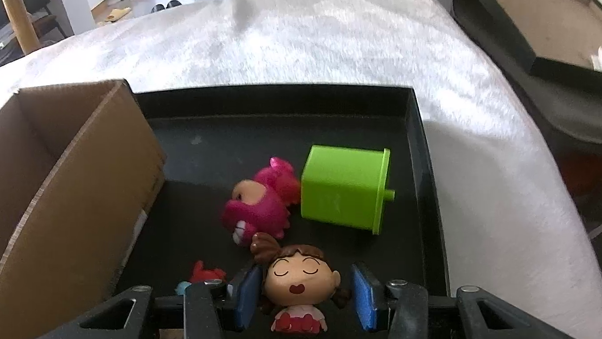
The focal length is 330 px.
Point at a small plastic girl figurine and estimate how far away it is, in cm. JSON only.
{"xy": [298, 280], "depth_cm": 11.9}
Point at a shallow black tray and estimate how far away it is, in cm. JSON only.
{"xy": [217, 135], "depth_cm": 28.7}
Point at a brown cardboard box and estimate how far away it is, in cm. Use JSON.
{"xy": [61, 173], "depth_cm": 14.0}
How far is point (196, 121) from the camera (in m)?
0.301
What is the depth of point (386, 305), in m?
0.091
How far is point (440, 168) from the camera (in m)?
0.245
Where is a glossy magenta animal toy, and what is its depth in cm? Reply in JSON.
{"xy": [259, 202], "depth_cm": 20.0}
